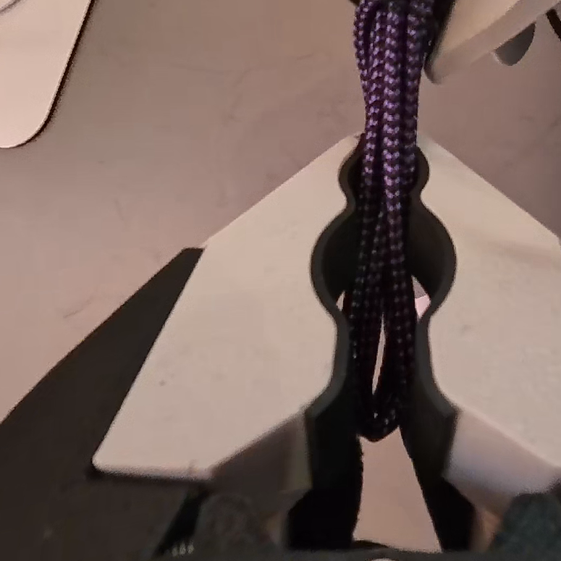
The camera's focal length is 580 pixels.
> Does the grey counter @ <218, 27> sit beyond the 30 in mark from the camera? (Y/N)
N
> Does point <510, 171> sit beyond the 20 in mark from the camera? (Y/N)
N
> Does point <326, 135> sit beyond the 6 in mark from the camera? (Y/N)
Y
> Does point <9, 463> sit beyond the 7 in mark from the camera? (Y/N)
N
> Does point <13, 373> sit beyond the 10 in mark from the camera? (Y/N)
Y
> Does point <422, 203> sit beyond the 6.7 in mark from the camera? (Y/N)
N
